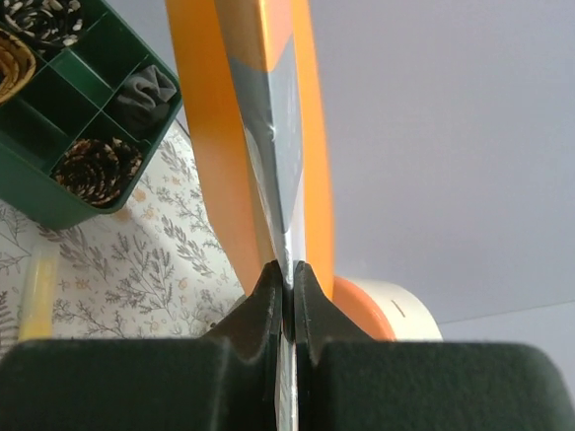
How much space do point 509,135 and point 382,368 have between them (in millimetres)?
555

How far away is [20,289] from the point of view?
349mm

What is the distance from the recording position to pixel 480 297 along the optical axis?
25.73 inches

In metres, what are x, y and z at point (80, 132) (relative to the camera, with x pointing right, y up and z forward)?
(-0.200, 0.080, 0.375)

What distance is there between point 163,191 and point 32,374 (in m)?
0.515

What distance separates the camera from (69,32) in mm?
404

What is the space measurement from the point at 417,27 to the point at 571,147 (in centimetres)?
24.9

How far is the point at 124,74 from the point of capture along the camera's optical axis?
0.482 meters

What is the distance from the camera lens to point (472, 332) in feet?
2.154

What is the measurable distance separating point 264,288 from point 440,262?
0.592 meters

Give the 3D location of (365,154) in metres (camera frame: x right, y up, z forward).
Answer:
(0.115, 0.090, 0.569)

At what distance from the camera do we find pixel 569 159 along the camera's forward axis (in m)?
0.491

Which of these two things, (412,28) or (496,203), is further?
(496,203)

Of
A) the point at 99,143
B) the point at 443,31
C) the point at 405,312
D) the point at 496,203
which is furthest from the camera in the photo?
the point at 496,203

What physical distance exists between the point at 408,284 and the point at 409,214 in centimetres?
15.0

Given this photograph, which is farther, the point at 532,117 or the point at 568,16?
the point at 532,117

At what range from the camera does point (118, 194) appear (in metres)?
0.375

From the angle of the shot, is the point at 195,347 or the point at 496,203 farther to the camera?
the point at 496,203

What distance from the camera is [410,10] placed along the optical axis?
44.9 cm

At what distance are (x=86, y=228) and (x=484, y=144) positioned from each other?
1.645 feet

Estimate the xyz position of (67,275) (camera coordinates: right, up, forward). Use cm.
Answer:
(-22.0, -6.0, 38.6)

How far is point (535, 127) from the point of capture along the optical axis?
482 millimetres

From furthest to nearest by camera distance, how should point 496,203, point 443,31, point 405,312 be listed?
point 496,203
point 443,31
point 405,312
